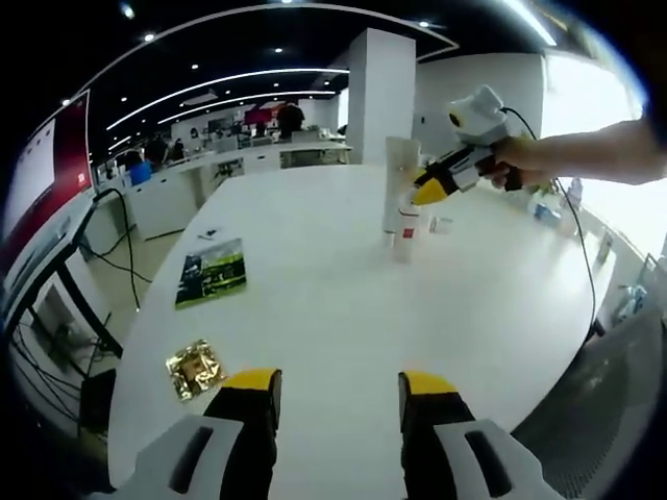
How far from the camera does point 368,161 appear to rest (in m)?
2.493

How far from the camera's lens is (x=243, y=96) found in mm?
3905

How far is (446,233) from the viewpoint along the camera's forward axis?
441mm

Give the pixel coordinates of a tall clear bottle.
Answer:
(405, 202)

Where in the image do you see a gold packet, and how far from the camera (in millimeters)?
[195,369], 181 millimeters

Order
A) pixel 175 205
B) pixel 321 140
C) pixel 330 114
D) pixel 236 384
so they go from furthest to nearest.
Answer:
pixel 330 114
pixel 321 140
pixel 175 205
pixel 236 384

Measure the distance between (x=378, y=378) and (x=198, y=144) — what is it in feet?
20.034

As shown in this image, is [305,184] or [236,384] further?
[305,184]

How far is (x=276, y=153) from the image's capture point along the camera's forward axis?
199.2cm

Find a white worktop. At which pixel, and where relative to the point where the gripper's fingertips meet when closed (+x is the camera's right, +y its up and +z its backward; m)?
(313, 302), offset (-0.033, 0.012, -0.147)

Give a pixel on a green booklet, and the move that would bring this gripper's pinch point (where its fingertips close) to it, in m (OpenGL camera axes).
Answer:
(212,273), offset (-0.205, 0.047, -0.185)

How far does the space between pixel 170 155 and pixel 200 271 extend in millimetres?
5584

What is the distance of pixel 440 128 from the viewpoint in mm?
2462

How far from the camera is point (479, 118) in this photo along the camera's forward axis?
0.575 feet

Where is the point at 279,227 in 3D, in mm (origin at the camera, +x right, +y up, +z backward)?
(-128, 91, -439)

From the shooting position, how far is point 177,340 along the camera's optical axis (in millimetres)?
207

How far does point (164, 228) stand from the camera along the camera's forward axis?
2.072 metres

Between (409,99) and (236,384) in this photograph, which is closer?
(236,384)

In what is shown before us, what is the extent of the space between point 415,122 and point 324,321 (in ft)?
12.388

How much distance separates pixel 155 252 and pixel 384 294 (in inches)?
104.35

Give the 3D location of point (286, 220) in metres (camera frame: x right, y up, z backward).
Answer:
(-0.123, 0.113, -0.468)
